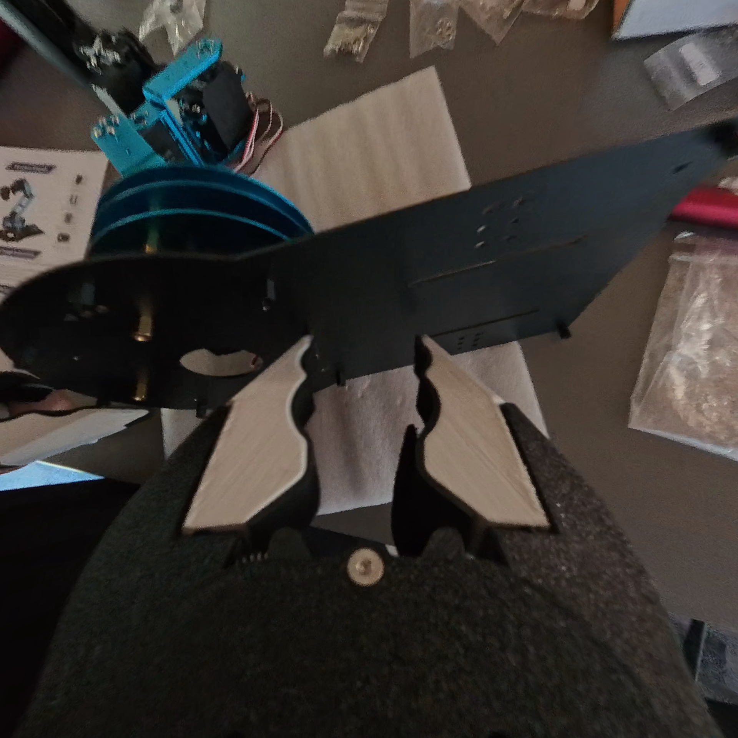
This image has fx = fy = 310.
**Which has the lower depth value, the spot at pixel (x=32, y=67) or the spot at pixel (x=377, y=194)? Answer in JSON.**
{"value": "spot at pixel (x=377, y=194)"}

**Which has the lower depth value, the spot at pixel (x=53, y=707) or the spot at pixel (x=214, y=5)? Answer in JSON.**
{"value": "spot at pixel (x=53, y=707)"}

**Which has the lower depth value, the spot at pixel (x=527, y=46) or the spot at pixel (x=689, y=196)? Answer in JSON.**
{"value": "spot at pixel (x=689, y=196)"}

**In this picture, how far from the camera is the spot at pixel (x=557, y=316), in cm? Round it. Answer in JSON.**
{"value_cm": 19}

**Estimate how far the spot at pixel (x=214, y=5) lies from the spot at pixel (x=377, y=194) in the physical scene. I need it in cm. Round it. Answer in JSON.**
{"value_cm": 28}

